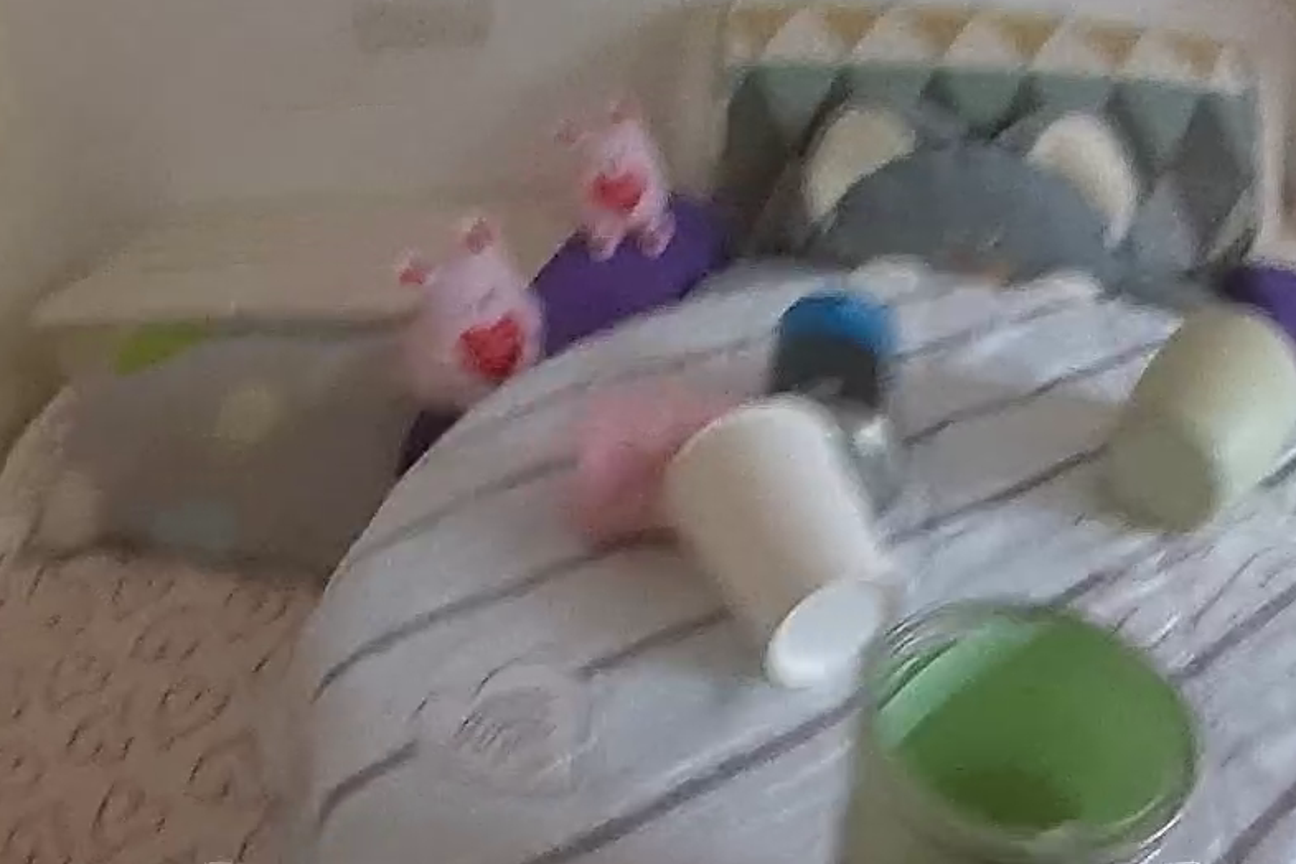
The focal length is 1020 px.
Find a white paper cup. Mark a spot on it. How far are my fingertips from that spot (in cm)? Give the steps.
Where the fingertips would meet: pixel (695, 849), depth ≈ 13.1 cm
White paper cup: pixel (769, 505), depth ≈ 34.8 cm
Ahead = object depth - fingertip depth = 34.8 - 13.1 = 21.7 cm
Right of the fingertips ≈ 2.5 cm
Down from the fingertips ≈ -6.2 cm
Total distance = sqrt(ahead^2 + right^2 + down^2) = sqrt(21.7^2 + 2.5^2 + (-6.2)^2) = 22.7 cm
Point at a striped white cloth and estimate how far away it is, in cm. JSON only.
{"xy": [558, 863], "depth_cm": 30.1}
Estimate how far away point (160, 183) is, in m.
1.583
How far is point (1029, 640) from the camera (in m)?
0.196
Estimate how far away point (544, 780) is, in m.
0.325
